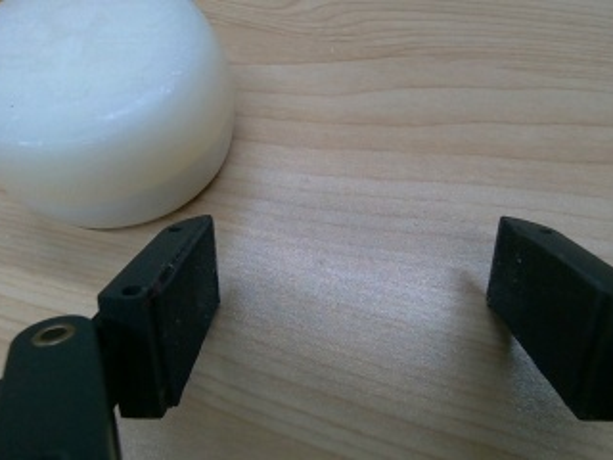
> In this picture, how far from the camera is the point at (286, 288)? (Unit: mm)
106
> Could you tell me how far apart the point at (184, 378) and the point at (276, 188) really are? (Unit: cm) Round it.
6
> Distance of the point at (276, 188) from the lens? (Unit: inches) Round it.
5
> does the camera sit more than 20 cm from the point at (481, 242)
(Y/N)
N.
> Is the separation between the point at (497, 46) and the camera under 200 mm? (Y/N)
Y.
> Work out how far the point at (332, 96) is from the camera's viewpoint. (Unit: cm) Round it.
14
